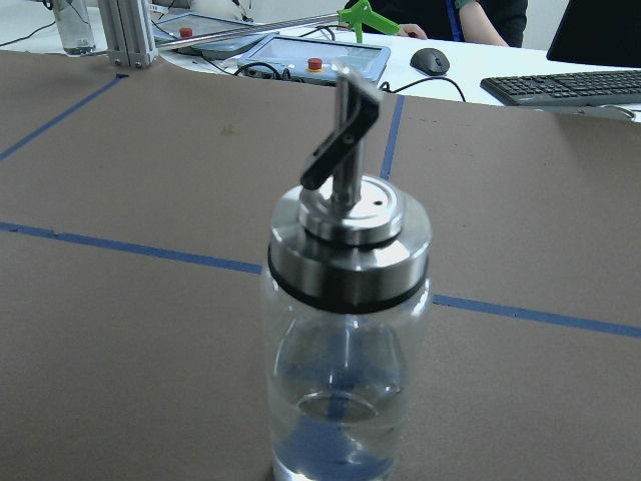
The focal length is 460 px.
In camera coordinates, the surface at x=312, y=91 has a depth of 26.0 inches.
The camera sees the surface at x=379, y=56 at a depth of 40.2 inches.
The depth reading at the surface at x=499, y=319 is 13.3 inches.
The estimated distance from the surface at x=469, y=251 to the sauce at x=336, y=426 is 10.5 inches.
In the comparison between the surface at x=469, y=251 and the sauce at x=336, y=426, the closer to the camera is the sauce at x=336, y=426.
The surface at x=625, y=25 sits 26.2 inches from the camera.
